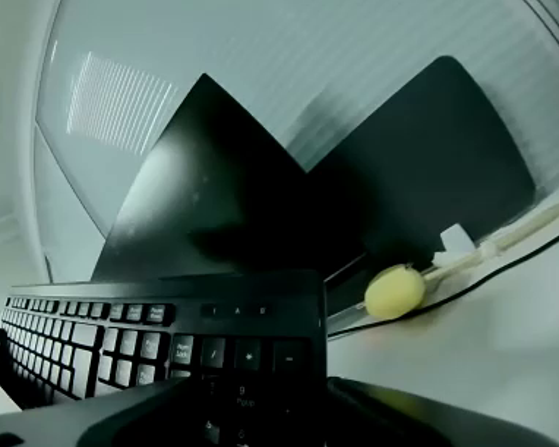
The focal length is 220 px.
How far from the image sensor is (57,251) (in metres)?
1.176

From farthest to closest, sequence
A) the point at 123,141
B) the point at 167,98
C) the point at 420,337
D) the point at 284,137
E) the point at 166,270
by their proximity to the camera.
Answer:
the point at 123,141
the point at 167,98
the point at 284,137
the point at 166,270
the point at 420,337

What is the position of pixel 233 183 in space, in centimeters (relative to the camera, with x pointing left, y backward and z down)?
(6.6, -32.2, -5.8)

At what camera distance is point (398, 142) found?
30.0 cm

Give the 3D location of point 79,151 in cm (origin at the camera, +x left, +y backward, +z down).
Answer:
(79.8, -71.5, -33.6)

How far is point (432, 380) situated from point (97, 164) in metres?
1.052

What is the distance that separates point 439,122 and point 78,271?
1.745 metres

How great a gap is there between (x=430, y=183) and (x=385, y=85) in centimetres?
17.5

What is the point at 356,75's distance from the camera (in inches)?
13.53

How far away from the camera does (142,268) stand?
399mm

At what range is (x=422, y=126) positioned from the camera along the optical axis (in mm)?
281

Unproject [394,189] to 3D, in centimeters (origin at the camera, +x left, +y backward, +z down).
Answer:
(-17.1, -32.0, -5.4)

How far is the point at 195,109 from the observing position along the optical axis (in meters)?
0.324

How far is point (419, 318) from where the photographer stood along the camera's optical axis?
0.849 ft

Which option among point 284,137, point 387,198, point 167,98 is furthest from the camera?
point 167,98

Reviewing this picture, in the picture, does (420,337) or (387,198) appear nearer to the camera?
(420,337)

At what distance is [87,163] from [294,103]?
0.839m

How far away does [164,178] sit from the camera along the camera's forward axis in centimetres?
35.3

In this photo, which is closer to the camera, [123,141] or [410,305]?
[410,305]

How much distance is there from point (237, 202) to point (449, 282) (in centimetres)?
32.6

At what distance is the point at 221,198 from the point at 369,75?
313 mm

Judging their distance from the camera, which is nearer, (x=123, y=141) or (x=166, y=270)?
(x=166, y=270)

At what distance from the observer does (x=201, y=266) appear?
35.5 centimetres
